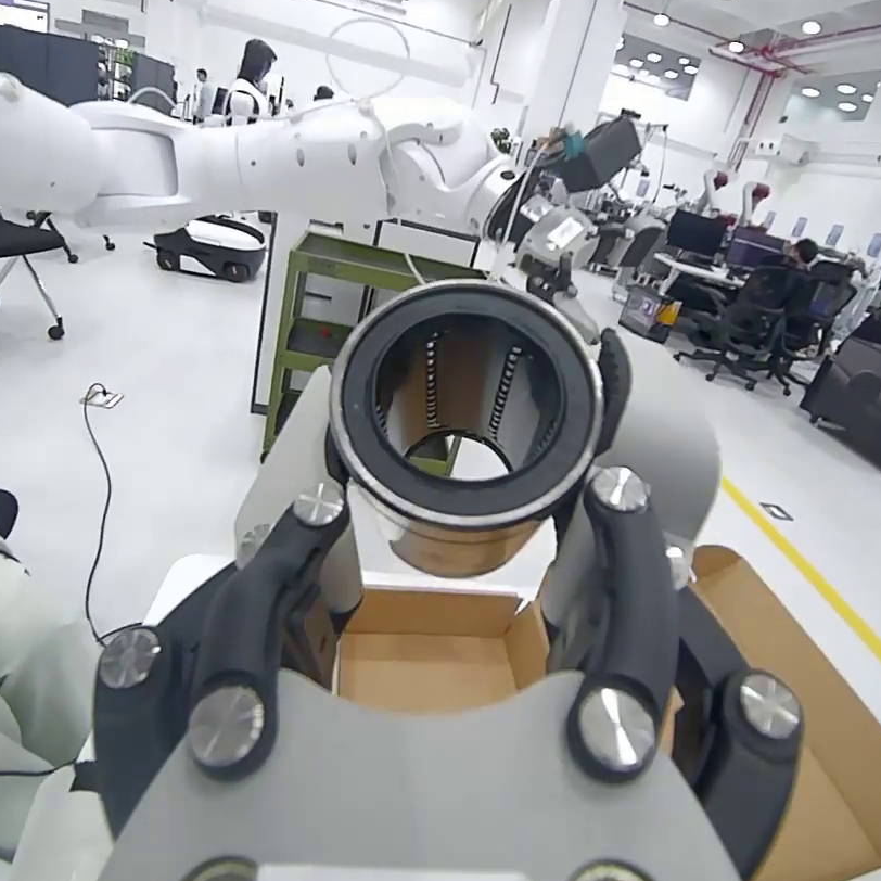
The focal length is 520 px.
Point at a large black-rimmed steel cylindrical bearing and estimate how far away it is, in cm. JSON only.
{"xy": [455, 367], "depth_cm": 11.7}
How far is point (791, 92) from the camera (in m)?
5.635
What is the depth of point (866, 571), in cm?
193.9
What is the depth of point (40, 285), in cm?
235.3
